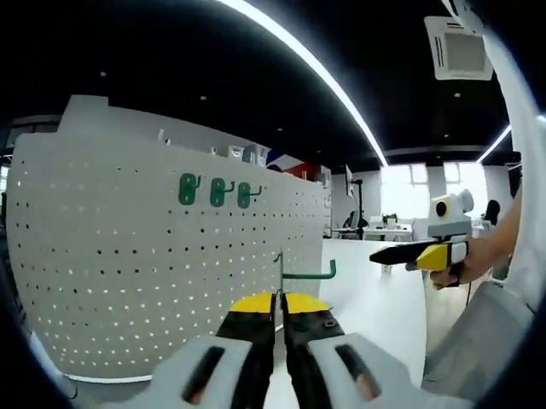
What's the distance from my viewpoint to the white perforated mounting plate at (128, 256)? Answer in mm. 163mm.
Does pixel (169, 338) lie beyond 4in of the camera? Yes.
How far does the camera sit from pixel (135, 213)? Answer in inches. 6.9in.
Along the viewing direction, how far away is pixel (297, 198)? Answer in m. 0.424m.
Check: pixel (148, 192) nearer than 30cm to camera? Yes.
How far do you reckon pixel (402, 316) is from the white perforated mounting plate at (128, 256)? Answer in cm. 61.8cm.
